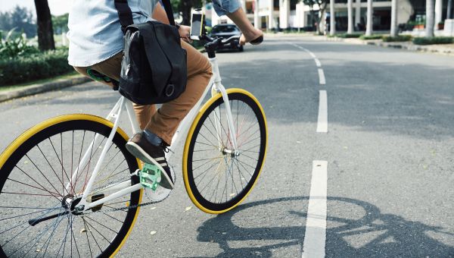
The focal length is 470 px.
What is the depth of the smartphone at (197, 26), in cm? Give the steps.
Edge pixels: (197, 9), (196, 40)
Actual size across the line of sight ~ 17.8 cm
Apparent size = sqrt((197 - 196)**2 + (40 - 9)**2) = 31 px
Depth = focal length * actual size / apparent size = 470 * 17.8 / 31 = 269.9 cm
